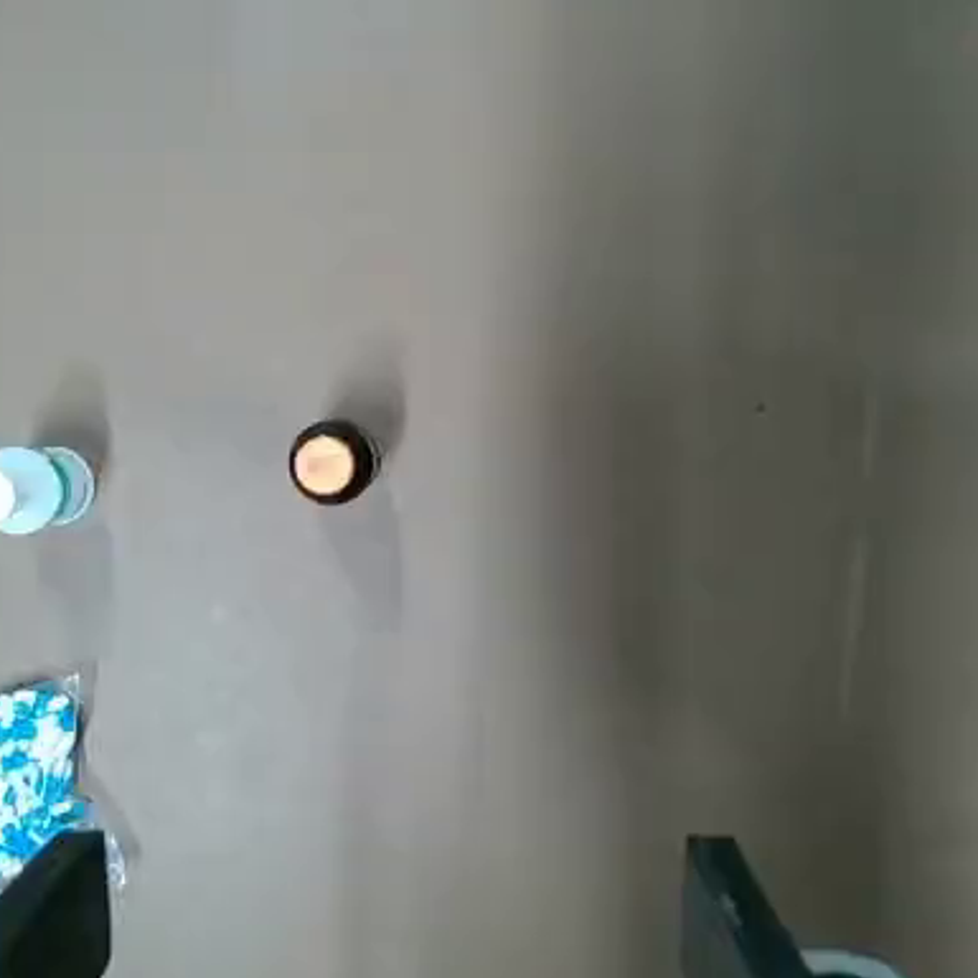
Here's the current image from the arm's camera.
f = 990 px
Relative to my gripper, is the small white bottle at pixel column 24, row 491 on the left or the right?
I'm going with left.
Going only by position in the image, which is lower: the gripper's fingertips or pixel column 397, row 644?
The gripper's fingertips are lower in the image.
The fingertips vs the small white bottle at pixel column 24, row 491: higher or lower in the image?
The fingertips are lower in the image.
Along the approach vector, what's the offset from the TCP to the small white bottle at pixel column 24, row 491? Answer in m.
0.350m or so.
